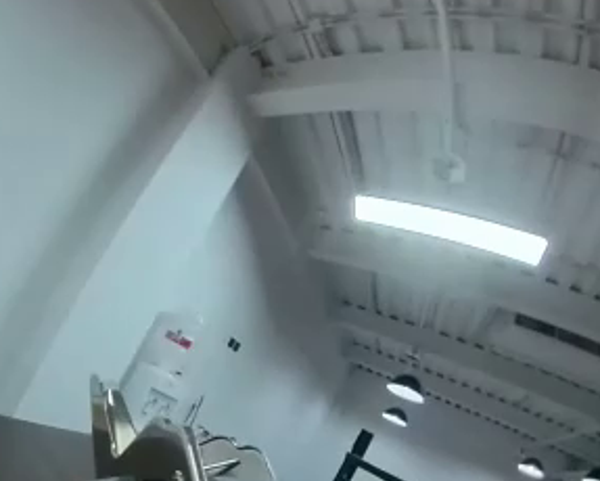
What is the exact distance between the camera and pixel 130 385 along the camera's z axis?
1627 mm

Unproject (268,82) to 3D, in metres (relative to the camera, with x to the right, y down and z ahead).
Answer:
(-0.149, -1.036, 2.129)

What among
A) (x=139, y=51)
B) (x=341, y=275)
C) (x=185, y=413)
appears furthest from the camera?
(x=341, y=275)

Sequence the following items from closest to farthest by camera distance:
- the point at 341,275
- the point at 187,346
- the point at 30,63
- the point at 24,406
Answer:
the point at 24,406 → the point at 30,63 → the point at 187,346 → the point at 341,275

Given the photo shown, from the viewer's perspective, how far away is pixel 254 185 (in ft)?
8.77

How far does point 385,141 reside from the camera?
8.092 feet

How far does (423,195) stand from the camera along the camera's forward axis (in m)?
2.75

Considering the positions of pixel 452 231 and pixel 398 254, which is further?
pixel 398 254

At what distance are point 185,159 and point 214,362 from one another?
1.75m

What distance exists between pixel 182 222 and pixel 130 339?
2.375ft

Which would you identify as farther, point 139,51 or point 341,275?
point 341,275

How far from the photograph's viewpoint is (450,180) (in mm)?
1842

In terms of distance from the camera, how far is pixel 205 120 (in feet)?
5.85

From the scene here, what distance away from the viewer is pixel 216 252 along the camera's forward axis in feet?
7.75

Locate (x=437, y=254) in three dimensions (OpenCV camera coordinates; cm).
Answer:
(130.1, 8.9, 318.5)

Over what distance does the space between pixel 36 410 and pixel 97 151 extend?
53.34 inches

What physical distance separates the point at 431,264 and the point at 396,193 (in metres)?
0.78

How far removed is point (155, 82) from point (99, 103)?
1.321 ft

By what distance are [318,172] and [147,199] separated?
1.80m

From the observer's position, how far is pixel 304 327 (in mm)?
4144

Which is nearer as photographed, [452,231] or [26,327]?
[26,327]

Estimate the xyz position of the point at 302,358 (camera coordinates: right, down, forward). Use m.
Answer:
(0.093, 1.593, 4.303)

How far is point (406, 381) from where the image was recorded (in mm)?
3903
